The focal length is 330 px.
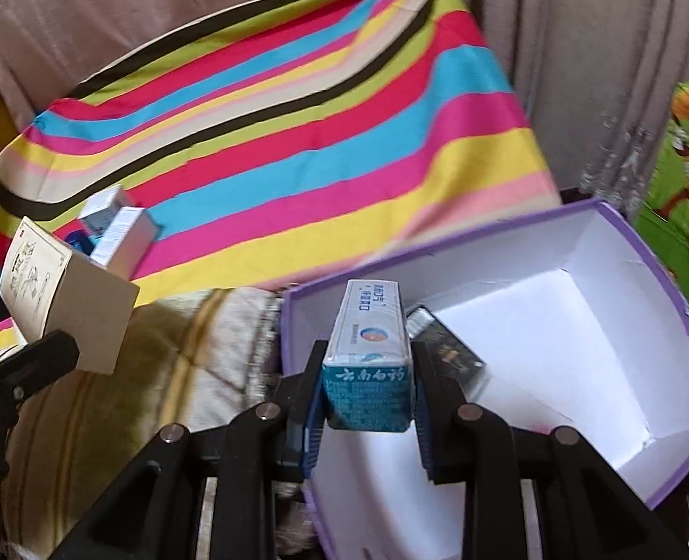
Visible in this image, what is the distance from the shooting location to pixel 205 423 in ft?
0.44

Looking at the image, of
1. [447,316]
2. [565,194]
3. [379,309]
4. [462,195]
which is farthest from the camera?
[565,194]

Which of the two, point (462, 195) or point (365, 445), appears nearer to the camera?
point (462, 195)

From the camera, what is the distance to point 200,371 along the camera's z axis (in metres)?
0.16

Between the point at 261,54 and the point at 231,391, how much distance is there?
616 millimetres

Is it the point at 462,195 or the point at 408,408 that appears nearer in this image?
the point at 408,408

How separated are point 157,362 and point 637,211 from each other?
1.15 m

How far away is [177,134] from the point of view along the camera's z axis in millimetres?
424

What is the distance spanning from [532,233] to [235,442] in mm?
264

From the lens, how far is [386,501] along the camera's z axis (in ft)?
0.75

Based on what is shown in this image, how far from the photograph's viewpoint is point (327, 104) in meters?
0.37

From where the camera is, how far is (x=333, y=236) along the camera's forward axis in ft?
0.83

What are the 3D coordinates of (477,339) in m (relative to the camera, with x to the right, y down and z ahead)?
(0.126, 0.058, 0.291)

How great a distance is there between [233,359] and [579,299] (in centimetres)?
33.3

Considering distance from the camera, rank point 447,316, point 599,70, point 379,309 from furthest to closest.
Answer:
point 599,70 > point 447,316 > point 379,309

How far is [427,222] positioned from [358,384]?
0.529 ft

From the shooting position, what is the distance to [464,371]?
242 millimetres

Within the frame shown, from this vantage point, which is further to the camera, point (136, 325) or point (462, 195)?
point (462, 195)

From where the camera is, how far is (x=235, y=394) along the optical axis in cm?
16.1

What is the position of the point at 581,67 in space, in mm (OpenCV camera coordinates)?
(557, -506, 497)

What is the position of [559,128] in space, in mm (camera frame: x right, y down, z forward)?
(562, -397, 654)

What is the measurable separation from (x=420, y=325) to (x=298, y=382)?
7.58 inches

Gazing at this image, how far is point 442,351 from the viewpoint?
0.25 meters
